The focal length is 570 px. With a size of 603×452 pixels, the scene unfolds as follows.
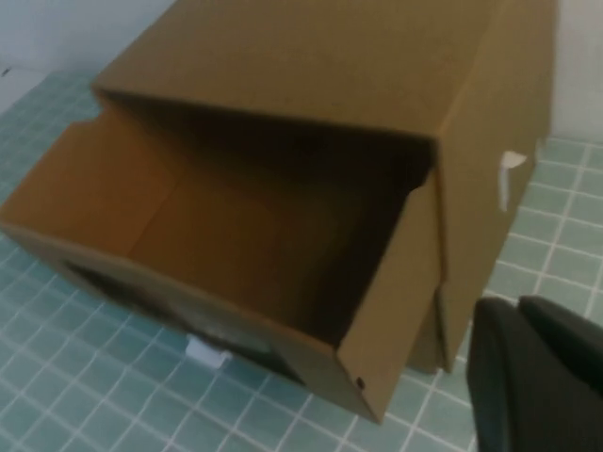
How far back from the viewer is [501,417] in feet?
0.272

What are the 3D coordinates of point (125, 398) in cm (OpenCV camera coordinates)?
(-15.3, 15.2, 52.2)

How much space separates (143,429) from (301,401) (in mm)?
141

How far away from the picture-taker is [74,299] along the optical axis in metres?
0.622

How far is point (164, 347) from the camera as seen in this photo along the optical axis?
0.550 metres

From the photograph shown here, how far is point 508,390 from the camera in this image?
84 mm

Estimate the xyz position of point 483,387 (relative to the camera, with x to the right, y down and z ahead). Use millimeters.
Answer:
(35, 28, 105)

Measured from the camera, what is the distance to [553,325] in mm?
101

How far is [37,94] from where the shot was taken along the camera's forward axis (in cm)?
93.6

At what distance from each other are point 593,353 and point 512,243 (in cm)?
46.1

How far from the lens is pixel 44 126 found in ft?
2.836

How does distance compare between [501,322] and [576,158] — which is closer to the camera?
[501,322]

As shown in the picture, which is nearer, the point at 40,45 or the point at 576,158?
the point at 576,158

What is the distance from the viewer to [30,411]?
539 mm

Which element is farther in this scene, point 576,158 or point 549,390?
point 576,158

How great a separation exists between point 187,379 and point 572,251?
36.0 cm

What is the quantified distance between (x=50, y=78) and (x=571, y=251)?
84.0cm

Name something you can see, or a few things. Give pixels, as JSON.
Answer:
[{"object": "open drawer", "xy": [226, 235]}]
